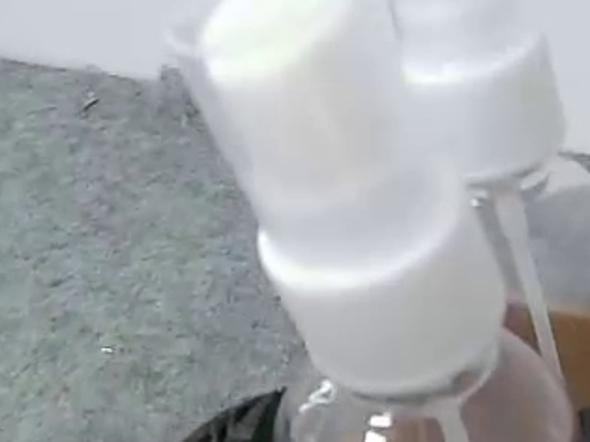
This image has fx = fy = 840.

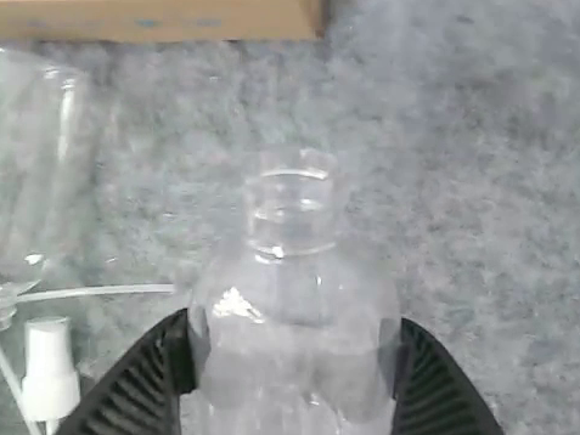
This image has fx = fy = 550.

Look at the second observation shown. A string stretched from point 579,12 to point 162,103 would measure one hundred seventy-seven millimetres.
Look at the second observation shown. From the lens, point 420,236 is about two hundred twenty-eight millimetres away.
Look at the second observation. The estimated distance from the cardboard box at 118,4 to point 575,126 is one hundred seventy-nine millimetres.
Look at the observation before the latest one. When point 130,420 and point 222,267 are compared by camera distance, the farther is point 222,267.
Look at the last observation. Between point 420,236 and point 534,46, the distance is eighty-nine millimetres.
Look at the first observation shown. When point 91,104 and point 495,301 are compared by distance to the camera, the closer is point 495,301.
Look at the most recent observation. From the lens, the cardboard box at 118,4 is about one hundred ninety-five millimetres away.
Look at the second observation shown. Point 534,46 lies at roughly two hundred twenty-one millimetres from the camera.
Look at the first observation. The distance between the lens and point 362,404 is ninety-four millimetres.
